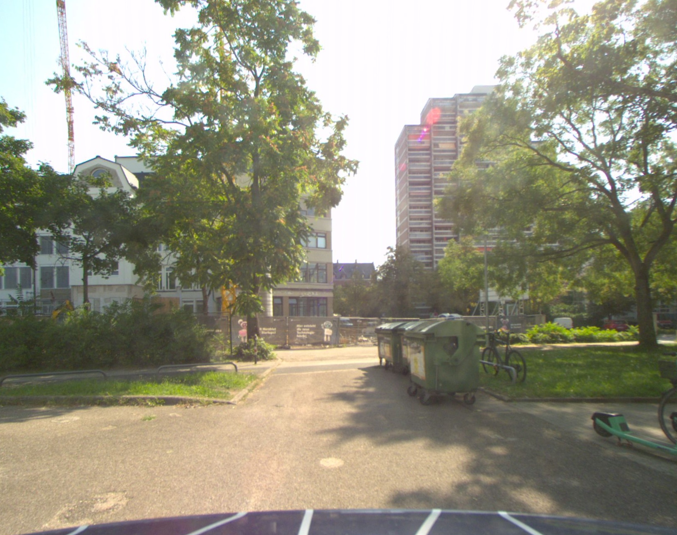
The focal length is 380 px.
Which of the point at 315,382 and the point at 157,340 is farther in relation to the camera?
the point at 157,340

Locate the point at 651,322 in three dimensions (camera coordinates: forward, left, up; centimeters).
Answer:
(1553, -1212, -224)

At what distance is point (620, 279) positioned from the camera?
75.9 ft

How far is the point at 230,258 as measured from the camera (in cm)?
1256

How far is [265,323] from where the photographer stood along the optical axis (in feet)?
72.9

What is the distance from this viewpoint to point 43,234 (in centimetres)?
1274

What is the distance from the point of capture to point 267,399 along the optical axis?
294 inches

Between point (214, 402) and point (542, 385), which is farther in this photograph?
point (542, 385)

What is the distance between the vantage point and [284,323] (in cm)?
2261

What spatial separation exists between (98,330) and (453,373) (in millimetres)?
11482

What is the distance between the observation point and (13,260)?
11457 mm

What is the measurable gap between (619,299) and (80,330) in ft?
191

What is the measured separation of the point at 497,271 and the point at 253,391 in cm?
1609

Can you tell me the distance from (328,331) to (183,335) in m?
12.2

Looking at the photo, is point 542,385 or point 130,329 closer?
point 542,385

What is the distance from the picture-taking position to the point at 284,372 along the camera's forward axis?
38.5 feet

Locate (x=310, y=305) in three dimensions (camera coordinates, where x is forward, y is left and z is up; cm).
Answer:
(4478, 353, -467)

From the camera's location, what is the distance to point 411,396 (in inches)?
274

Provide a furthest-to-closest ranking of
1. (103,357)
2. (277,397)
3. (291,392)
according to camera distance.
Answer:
(103,357) → (291,392) → (277,397)

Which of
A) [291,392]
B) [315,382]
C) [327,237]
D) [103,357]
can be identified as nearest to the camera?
[291,392]

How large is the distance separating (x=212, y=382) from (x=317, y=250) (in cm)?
3795

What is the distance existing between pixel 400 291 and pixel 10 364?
158ft

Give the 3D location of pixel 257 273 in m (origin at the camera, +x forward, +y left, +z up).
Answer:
(12.56, 2.75, -0.21)
